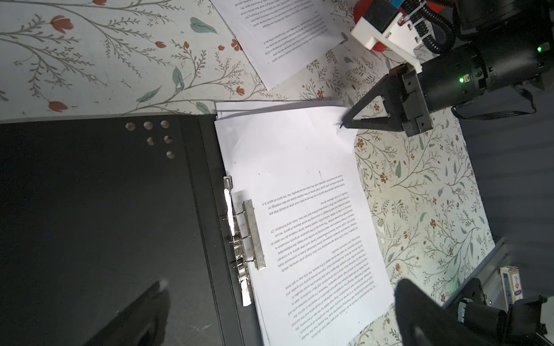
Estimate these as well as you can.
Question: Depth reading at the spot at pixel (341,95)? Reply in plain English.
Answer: 38.3 centimetres from the camera.

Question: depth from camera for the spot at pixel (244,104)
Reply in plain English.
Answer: Looks like 28.5 centimetres.

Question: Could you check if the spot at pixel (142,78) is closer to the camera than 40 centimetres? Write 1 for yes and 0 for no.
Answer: 1

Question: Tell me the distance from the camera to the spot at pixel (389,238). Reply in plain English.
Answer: 39.1 centimetres from the camera.

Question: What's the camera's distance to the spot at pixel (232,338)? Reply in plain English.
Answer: Roughly 24.1 centimetres from the viewpoint.

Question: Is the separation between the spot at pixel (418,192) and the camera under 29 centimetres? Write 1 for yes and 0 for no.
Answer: 0

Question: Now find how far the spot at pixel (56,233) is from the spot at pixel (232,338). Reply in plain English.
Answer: 18.0 centimetres or so.

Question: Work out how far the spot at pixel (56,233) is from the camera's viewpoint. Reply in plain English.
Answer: Around 18.7 centimetres.

